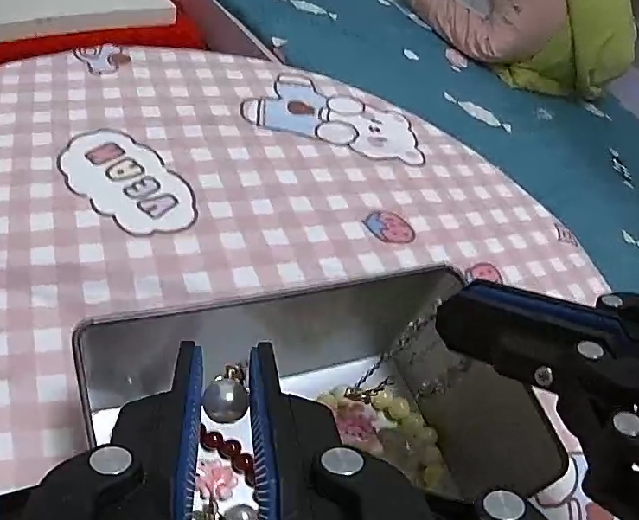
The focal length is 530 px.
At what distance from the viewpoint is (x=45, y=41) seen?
999 mm

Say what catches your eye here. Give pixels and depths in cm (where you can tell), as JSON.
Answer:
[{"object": "silver metal tin", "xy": [128, 352], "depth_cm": 16.3}, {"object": "table", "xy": [15, 222], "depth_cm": 23.9}, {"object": "pale green bead bracelet", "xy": [397, 417]}, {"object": "dark red bead bracelet", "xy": [224, 447]}]

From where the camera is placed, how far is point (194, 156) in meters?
0.312

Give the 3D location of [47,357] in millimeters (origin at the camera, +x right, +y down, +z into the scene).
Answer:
(-112, 43, 199)

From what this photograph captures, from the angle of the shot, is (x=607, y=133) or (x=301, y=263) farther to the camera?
(x=607, y=133)

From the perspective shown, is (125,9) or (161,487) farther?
(125,9)

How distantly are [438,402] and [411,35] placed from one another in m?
1.277

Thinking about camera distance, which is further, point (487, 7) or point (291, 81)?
point (487, 7)

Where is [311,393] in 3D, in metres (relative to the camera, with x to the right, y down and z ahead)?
(-0.002, 0.058, 0.226)

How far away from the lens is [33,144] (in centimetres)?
27.9

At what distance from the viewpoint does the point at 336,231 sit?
0.302 m

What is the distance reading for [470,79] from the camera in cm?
124.0

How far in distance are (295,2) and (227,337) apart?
126.2cm

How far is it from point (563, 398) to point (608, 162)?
4.267 feet

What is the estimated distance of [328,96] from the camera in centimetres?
40.2

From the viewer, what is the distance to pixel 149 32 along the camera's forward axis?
3.690 feet

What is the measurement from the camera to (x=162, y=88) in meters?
0.350
